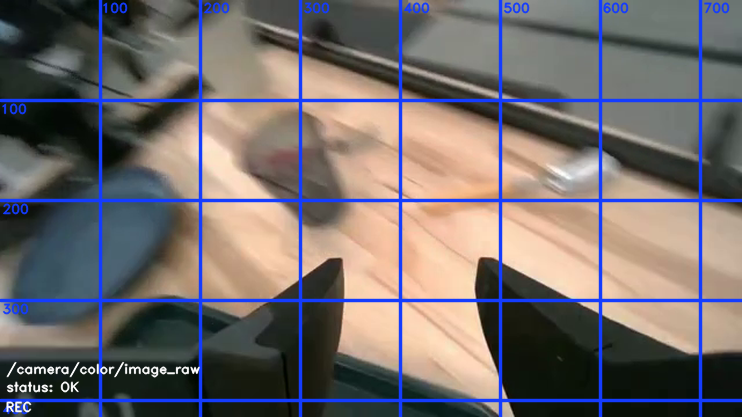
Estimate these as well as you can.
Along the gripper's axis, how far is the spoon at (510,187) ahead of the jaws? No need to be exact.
29 centimetres.
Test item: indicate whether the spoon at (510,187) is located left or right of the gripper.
Right.
